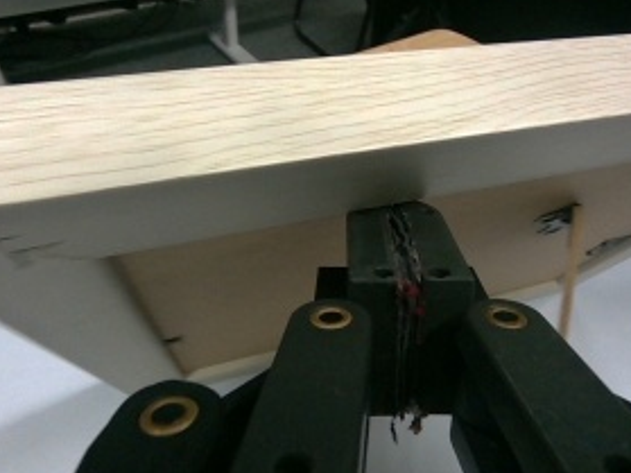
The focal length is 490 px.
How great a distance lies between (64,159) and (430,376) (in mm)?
68

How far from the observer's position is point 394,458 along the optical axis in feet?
0.733

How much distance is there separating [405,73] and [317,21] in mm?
2049

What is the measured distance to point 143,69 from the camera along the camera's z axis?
1.655 m

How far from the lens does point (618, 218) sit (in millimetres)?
213

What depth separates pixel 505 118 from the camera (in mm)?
90

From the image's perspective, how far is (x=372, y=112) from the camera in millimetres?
88

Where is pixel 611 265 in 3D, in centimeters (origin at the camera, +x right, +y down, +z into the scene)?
(17.9, 1.8, 28.5)

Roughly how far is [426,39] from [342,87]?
1.807 feet

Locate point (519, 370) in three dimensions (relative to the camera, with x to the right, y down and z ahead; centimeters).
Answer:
(2.5, 1.7, 6.0)

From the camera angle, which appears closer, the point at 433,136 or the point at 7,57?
the point at 433,136

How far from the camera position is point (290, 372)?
62 millimetres

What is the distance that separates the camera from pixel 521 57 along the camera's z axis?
10.3 cm

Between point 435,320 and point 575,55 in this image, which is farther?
point 575,55

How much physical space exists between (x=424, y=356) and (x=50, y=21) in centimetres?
206.9

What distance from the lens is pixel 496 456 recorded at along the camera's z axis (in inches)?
2.66

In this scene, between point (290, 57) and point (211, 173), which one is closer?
point (211, 173)
